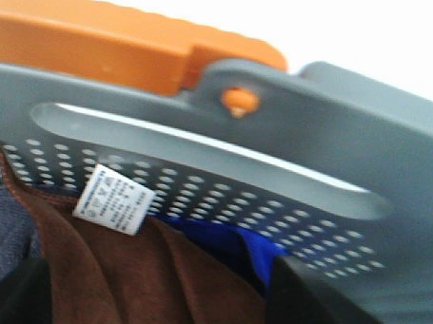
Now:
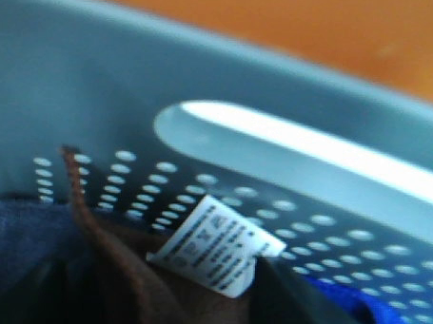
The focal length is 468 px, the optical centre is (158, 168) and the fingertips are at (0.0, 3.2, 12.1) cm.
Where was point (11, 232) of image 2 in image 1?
out of view
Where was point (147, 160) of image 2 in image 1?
[47, 143]
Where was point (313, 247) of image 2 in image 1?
[185, 194]
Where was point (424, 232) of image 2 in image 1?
[219, 169]
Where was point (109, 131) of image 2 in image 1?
[12, 127]
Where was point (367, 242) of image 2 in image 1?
[204, 184]
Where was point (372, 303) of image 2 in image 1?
[244, 233]
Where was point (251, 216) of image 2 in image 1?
[134, 176]
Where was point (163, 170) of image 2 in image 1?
[61, 149]
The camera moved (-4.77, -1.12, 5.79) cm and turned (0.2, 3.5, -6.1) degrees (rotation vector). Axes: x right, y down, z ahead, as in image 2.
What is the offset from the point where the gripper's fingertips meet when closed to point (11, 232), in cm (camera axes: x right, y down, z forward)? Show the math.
Same point in image 1: out of view, so can't triangulate
Estimated depth ≈ 14.3 cm
Right of the camera = (x − centre x) × depth / focal length = (11 − 158) × 14.3 / 468 = -4.5 cm
Down from the camera = (y − centre y) × depth / focal length = (232 − 168) × 14.3 / 468 = 2.0 cm
From the fingertips = (right, down, depth) − fingertips = (-4.5, 2.0, 14.3) − (0.0, 3.2, 12.1) = (-4.5, -1.2, 2.2) cm
Between the fingers? no
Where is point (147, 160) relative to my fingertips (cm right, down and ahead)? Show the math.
Same point in image 1: (47, 143)
Lens distortion: small
Corrected for the turn = (47, 143) rotated by (-0.2, -3.5, 6.1) degrees = (20, 131)
Shift in x = 20 − 147 = -127 px
Pixels from centre = 20 − 158 = -138 px
Depth = (focal length × move right − pixels from centre × move ahead) / shift = (468 × (-4.77) − (-138) × 5.79) / (-127) = (-2232.36 − (-799.02)) / (-127) = -1433.34 / (-127) = 11.3 cm
Right of the camera = (x − centre x) × depth / focal length = (147 − 158) × 11.3 / 468 = -0.3 cm
Down from the camera = (y − centre y) × depth / focal length = (160 − 168) × 11.3 / 468 = -0.2 cm
From the fingertips = (right, down, depth) − fingertips = (-0.3, -0.2, 11.3) − (0.0, 3.2, 12.1) = (-0.3, -3.4, -0.8) cm
Between the fingers? no
